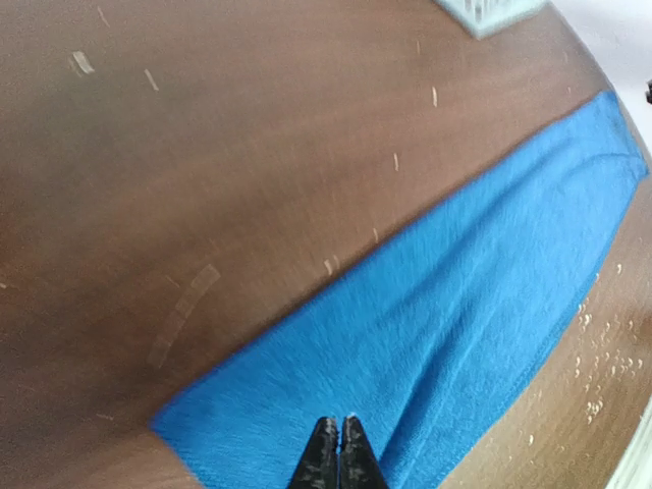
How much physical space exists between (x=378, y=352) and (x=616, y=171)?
16.18 inches

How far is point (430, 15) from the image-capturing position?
10.44 inches

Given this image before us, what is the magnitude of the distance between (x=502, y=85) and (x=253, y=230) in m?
0.274

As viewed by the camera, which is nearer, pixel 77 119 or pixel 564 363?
pixel 77 119

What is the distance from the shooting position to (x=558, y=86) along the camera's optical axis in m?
0.326

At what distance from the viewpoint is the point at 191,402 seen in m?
0.136

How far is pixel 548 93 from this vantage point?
308 mm

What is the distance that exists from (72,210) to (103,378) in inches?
3.26

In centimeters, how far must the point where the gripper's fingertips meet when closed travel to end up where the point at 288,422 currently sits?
6.5

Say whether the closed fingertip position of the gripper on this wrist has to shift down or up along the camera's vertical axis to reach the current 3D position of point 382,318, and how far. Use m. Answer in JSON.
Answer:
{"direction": "up", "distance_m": 0.020}

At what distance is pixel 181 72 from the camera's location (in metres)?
0.170

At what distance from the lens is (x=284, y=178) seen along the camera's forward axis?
0.580ft

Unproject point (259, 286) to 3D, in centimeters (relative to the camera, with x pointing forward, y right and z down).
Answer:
(16.0, -3.6, 1.5)

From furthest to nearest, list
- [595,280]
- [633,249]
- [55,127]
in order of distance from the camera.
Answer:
[633,249] → [595,280] → [55,127]

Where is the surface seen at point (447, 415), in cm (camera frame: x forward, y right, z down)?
(17.5, 6.5, 9.2)

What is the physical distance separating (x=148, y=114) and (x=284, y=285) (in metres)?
0.121

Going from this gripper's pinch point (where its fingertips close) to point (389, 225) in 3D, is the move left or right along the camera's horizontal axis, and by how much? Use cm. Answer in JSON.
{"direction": "right", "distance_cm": 3.0}

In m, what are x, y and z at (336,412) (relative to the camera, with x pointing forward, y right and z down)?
(0.157, 0.001, 0.077)

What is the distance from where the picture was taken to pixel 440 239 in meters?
0.200

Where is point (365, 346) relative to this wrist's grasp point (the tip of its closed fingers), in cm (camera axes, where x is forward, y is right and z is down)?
(7.7, 1.5, -0.6)

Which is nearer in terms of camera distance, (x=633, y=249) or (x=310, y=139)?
(x=310, y=139)

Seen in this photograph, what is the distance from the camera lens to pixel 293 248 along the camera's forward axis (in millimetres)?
170

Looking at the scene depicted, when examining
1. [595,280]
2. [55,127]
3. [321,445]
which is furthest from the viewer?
[595,280]

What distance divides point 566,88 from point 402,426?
0.438 meters

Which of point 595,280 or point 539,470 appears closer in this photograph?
point 539,470

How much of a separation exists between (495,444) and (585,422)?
120 millimetres

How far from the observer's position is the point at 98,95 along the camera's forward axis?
5.90 inches
